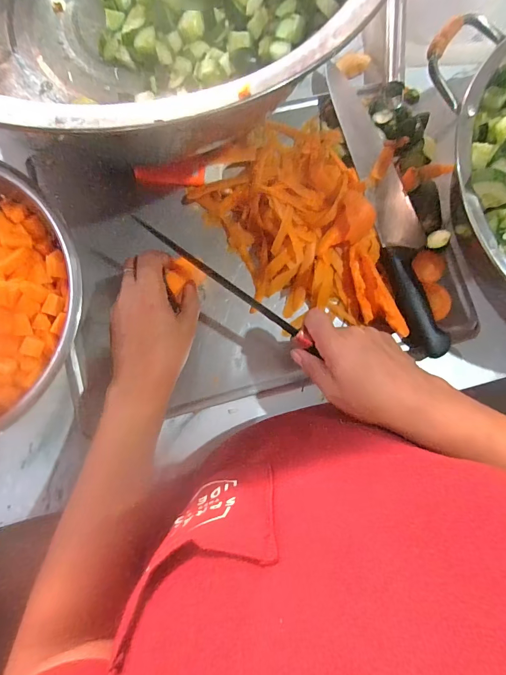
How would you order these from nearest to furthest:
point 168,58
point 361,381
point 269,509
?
point 269,509 < point 361,381 < point 168,58

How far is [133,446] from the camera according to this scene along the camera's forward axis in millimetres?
308

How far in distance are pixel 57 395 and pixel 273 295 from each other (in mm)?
257

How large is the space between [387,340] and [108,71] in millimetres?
457

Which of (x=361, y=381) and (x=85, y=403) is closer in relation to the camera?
(x=361, y=381)

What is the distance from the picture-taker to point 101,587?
25.9 centimetres

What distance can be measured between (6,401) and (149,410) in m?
0.135

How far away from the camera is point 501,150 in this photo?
32.8 centimetres

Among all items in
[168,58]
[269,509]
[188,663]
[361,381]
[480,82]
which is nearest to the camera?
[188,663]

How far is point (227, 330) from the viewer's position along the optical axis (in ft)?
1.332

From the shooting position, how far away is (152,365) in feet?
1.046

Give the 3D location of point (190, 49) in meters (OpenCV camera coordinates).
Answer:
(-0.070, -0.323, 0.407)

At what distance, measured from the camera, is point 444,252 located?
41.9 cm

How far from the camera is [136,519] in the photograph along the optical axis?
0.287m

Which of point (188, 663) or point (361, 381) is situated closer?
point (188, 663)

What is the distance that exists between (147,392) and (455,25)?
448 mm

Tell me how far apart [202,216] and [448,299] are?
11.72 inches

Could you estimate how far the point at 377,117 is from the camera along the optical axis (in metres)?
0.449

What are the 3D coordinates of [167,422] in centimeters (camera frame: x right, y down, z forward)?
(-9.1, 9.1, 38.6)

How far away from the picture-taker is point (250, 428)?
1.260ft

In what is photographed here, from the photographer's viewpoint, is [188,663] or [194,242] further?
[194,242]

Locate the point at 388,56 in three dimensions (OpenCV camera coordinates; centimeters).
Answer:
(16.4, -34.0, 44.0)

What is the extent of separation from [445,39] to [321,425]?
0.381 meters
